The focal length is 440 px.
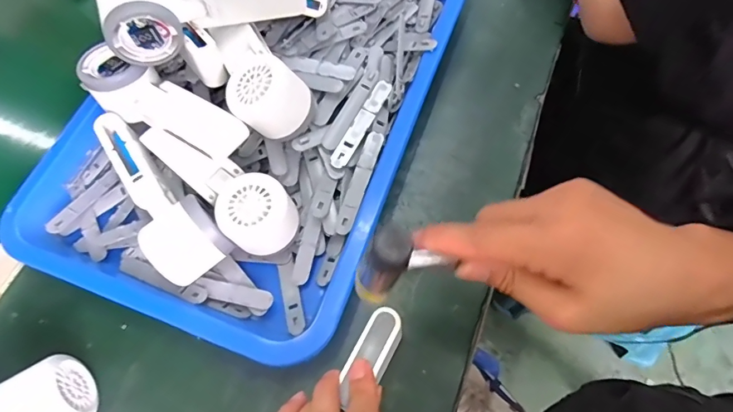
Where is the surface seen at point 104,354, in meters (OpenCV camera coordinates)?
(-0.221, 0.126, 0.368)

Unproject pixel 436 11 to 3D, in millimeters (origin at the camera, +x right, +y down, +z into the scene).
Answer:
(77, -215, 482)

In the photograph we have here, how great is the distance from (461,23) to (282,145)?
25.0cm

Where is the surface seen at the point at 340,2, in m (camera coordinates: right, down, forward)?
(-0.027, -0.209, 0.449)

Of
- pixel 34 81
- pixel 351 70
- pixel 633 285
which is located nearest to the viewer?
pixel 633 285

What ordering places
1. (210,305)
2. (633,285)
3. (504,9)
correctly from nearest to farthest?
(633,285) → (210,305) → (504,9)

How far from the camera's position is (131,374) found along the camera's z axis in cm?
35.8

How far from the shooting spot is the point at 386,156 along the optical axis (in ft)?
1.251

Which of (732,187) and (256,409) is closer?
(732,187)

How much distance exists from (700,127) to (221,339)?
533 mm

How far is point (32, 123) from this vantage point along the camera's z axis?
2240 millimetres

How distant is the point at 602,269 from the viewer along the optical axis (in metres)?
0.220

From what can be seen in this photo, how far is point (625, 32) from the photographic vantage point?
0.399 meters

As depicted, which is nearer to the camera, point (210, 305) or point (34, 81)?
point (210, 305)

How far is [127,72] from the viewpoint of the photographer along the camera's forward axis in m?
0.380

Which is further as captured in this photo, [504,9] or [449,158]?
[504,9]

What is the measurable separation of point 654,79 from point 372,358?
416mm

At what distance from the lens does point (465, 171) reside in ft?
1.332

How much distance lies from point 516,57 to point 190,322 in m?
0.401

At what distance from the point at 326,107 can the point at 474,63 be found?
175 mm

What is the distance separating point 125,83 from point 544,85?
1.292ft

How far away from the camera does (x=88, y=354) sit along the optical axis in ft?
1.210

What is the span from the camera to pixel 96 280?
356mm
